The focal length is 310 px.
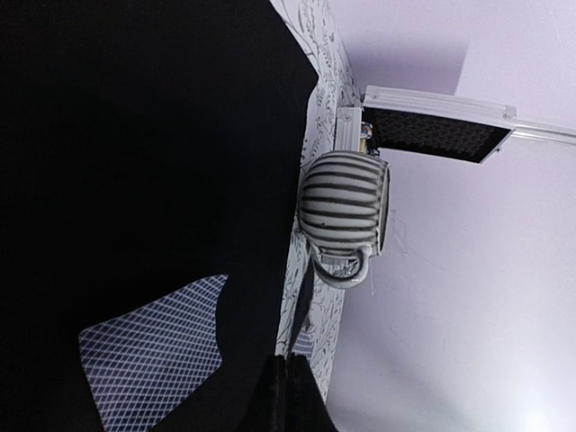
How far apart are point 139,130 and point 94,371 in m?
0.09

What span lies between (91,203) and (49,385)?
63 millimetres

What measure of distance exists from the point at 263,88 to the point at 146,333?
0.16 metres

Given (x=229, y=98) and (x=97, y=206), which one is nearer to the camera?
(x=97, y=206)

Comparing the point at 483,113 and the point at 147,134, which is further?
the point at 483,113

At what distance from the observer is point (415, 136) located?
1.477ft

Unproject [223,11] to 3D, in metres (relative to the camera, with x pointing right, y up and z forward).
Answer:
(-0.032, 0.105, 0.135)

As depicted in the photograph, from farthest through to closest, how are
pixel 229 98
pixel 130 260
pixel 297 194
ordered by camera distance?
pixel 297 194 → pixel 229 98 → pixel 130 260

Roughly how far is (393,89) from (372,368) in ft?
1.90

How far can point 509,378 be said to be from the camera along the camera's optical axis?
1.627 feet

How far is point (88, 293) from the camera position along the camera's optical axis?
86 millimetres

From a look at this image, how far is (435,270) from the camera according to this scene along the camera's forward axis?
1.932 feet

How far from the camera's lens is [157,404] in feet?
0.36

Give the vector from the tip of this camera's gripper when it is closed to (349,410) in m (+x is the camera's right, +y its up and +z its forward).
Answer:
(0.156, -0.429, 0.531)

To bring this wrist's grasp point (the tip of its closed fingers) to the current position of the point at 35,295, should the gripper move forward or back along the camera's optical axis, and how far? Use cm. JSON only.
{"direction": "back", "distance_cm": 2.7}

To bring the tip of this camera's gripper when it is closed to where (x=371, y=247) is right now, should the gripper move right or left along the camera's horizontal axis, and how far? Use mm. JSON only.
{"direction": "right", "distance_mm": 71}

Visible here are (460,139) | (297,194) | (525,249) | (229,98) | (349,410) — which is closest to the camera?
(229,98)

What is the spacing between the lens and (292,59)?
0.722 ft

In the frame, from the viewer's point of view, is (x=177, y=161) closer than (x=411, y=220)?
Yes

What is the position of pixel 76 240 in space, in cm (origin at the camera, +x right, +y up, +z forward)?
(-6.5, -0.9, 8.1)

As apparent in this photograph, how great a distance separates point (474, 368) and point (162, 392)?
0.69 metres

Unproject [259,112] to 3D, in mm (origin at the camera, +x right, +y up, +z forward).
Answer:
(-16, 63, 185)

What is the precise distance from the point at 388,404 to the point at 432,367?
13.8 centimetres

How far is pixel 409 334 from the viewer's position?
0.60 meters

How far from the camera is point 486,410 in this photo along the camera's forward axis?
506 mm

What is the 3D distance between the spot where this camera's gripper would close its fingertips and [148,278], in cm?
6.3

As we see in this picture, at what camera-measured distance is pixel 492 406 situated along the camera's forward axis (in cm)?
50.2
